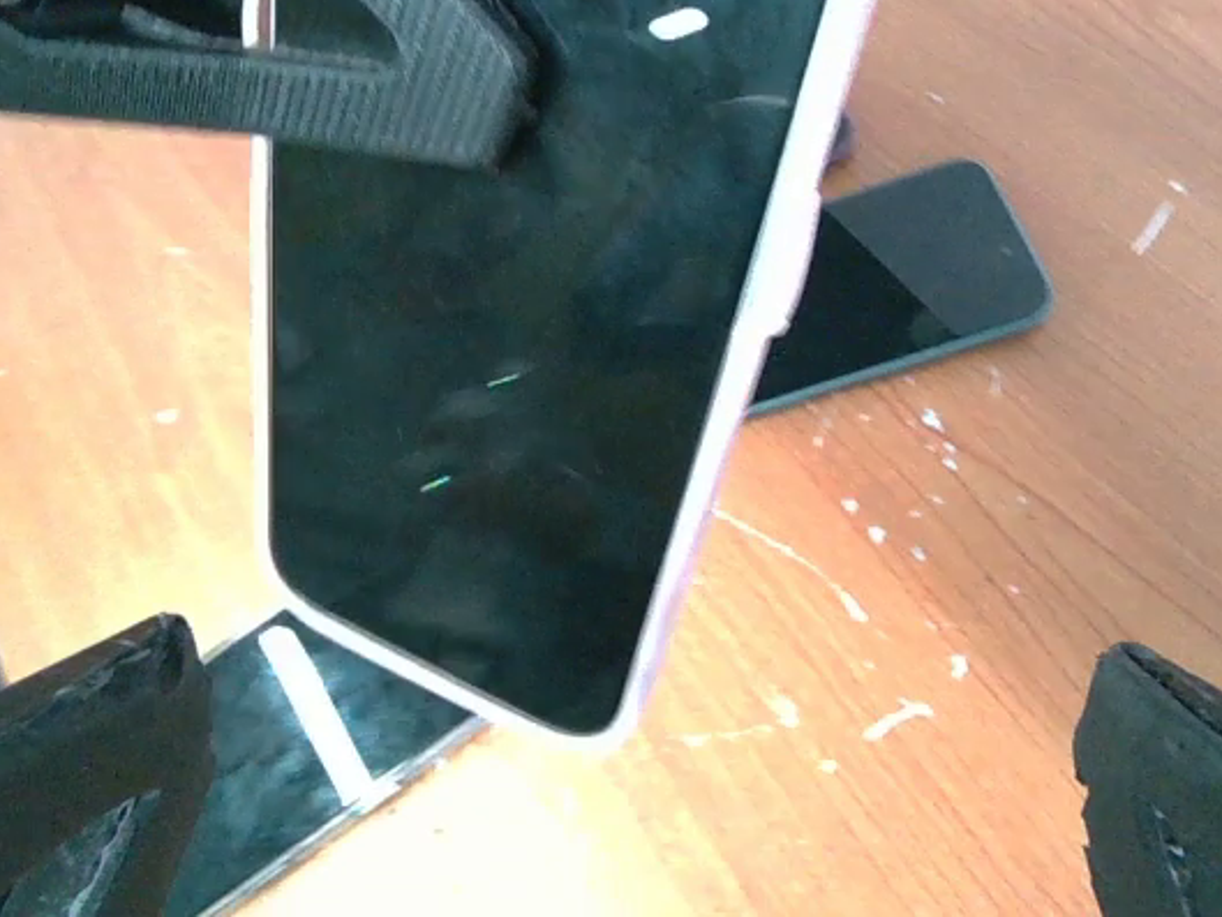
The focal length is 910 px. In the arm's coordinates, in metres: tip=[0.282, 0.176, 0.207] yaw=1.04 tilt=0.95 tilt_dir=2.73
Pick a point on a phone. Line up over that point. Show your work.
Phone: at (523, 338)
Going straight down, the gripper lands at: (767, 756)
Gap right in the image ≈ -0.019 m
Gap up in the image ≈ 0.044 m
Image right, in the arm's axes = (cos(yaw), sin(yaw)) = (cos(1.04), sin(1.04)) = (0.506, 0.862)
Image up, in the arm's axes = (-sin(yaw), cos(yaw)) = (-0.862, 0.506)
Move = gap right × image right + gap up × image up = -0.019 × (0.506, 0.862) + 0.044 × (-0.862, 0.506) = (-0.048, 0.006) m
Target = tip + move = (0.282, 0.176) + (-0.048, 0.006) = (0.234, 0.182) m
Length of the move = √((-0.048)² + 0.006²) = 0.048 m
Lined up to begin with (within 0.02 m)? 0.048 ≥ 0.02, so no
